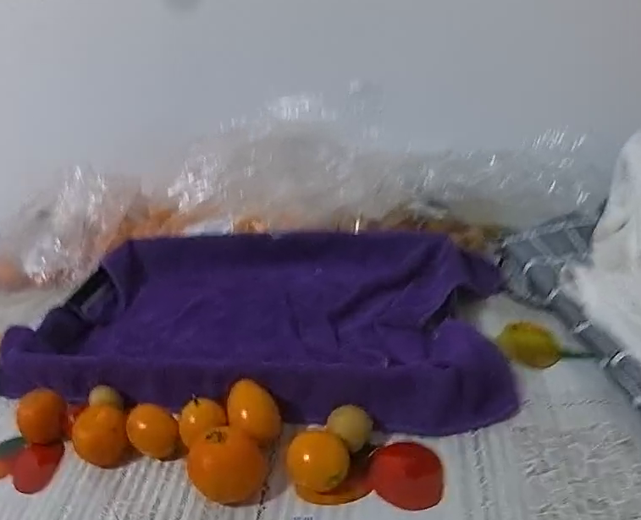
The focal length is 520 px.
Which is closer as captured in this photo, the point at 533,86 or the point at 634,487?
the point at 634,487

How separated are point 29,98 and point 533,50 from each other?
1.962ft

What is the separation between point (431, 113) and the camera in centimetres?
55.1

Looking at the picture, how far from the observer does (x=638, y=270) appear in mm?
334

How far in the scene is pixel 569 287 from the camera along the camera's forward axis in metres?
0.374

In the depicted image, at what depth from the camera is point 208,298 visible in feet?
1.500

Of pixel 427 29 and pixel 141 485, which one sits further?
pixel 427 29

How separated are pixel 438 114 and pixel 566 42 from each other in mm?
169

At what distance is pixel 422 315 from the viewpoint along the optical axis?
0.377m

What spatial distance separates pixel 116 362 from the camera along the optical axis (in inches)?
12.97

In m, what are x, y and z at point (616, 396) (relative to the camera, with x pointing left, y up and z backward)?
(-0.201, -0.084, -0.305)

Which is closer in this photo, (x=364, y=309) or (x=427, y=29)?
(x=364, y=309)

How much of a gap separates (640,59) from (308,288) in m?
0.454

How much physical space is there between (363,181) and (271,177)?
0.328ft

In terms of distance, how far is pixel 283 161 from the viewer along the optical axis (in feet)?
1.791

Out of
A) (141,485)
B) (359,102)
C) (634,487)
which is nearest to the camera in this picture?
(634,487)

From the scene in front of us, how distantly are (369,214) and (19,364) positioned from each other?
32.9cm

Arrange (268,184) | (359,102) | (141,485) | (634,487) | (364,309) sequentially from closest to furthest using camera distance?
(634,487) → (141,485) → (364,309) → (359,102) → (268,184)

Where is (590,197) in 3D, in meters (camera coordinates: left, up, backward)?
(-0.255, 0.073, -0.458)

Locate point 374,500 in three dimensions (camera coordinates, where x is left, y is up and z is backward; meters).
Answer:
(-0.028, -0.126, -0.252)

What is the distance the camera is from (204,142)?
575 millimetres

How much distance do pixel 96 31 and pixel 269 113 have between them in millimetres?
252

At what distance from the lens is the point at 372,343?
1.197 feet
